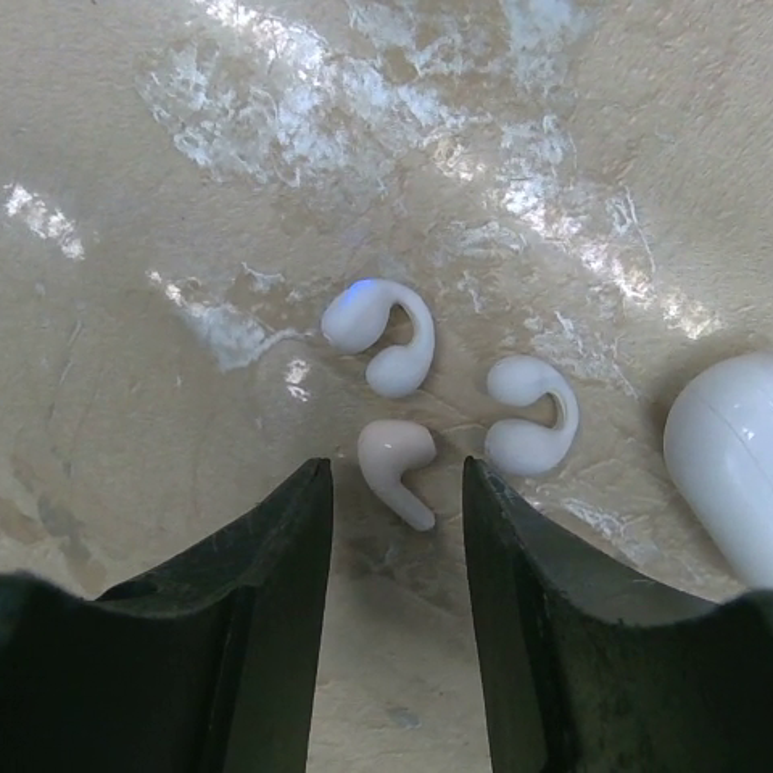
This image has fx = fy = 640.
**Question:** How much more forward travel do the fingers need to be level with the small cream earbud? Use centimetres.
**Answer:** 0.6cm

